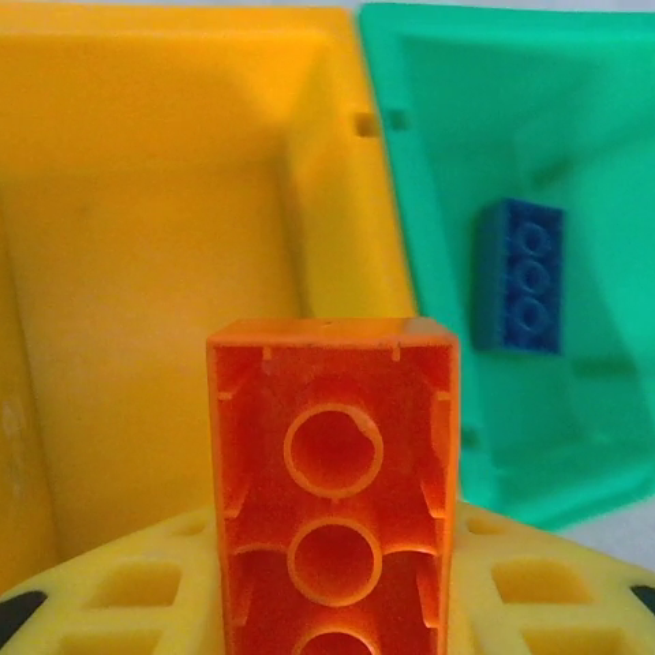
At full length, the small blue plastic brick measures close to 6.2 cm.
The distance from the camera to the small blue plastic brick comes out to 22.1 cm.
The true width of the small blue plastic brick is 3.6 cm.
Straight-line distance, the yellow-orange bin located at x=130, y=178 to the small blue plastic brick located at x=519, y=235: 15.4 cm.
